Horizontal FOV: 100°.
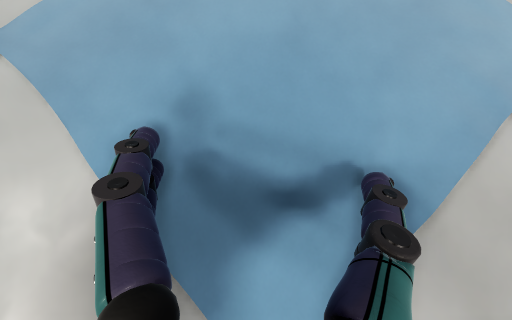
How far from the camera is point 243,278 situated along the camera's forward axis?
99 mm

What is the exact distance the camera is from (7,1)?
0.14 meters

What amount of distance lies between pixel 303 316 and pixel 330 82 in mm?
121

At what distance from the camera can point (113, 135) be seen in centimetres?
11.8

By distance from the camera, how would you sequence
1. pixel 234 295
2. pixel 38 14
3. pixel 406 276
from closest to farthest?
1. pixel 406 276
2. pixel 234 295
3. pixel 38 14

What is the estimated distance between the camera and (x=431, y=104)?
0.397 feet

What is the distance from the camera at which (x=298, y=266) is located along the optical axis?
10.1cm

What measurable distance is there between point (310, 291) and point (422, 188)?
2.96 inches

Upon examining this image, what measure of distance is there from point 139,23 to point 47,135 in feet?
0.28

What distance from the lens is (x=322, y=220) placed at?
106 millimetres

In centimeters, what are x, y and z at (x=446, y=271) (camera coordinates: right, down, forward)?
(8.9, 5.2, 10.0)

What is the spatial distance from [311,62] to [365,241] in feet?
0.35

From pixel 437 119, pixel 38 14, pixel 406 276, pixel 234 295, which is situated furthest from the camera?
pixel 38 14

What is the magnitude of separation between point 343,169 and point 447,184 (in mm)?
52

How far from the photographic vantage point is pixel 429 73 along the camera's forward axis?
0.13 metres

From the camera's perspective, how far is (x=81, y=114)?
12.1cm

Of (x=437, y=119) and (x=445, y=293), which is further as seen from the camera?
(x=437, y=119)

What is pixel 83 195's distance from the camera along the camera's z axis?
0.11 metres

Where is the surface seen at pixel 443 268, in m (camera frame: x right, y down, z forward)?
(0.088, 0.051, 0.101)

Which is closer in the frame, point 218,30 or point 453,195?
point 453,195

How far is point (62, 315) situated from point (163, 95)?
0.12m

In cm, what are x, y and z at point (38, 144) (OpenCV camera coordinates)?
(-12.0, -0.9, 11.8)

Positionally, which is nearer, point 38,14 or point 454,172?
point 454,172
